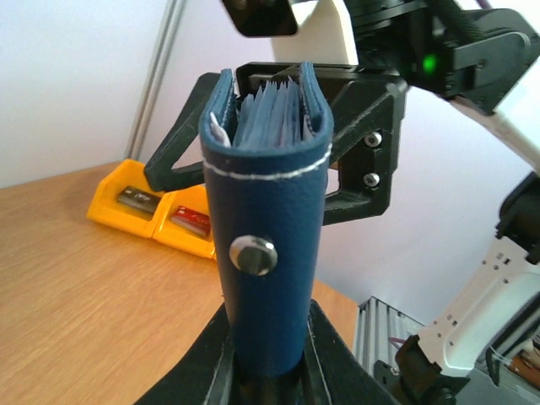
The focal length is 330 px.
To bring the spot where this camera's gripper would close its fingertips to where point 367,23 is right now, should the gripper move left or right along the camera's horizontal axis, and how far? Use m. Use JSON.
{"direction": "right", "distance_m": 0.062}

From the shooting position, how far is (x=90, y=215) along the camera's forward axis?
594 millimetres

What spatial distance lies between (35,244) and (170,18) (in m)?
0.556

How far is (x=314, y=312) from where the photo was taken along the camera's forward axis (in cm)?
8.0

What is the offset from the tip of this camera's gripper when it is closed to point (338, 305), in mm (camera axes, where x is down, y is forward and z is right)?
(198, 632, 157)

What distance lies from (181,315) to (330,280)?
42.7cm

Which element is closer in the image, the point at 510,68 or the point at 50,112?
the point at 510,68

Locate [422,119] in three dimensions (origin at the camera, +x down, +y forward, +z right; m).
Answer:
(-0.166, 0.674, 0.318)

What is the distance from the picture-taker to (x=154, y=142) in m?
0.872

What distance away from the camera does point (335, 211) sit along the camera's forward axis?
0.157 metres

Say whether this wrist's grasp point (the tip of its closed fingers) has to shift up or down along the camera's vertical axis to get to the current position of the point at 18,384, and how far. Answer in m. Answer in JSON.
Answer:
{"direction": "down", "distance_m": 0.165}

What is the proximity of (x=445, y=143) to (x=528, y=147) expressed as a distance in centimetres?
42.0

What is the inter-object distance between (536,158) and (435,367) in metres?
0.299

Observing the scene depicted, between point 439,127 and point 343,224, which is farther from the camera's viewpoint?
point 343,224

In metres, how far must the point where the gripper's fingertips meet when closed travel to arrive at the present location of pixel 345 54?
0.140

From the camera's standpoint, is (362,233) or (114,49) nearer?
(114,49)

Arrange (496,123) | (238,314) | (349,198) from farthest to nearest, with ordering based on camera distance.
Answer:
(496,123)
(349,198)
(238,314)

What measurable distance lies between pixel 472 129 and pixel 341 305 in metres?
0.455

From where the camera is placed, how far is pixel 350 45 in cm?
17.6

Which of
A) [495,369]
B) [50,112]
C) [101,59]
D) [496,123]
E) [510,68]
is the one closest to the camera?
[510,68]

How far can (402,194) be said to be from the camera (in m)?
0.726

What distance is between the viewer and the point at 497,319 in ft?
1.305

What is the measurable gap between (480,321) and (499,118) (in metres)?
0.275

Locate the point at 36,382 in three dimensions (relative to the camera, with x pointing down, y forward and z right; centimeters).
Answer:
(20.2, 36.2, -25.5)

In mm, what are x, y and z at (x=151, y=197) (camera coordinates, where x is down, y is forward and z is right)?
(-5, 741, -261)

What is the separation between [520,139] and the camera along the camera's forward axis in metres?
0.276

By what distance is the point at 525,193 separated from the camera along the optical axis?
15.19 inches
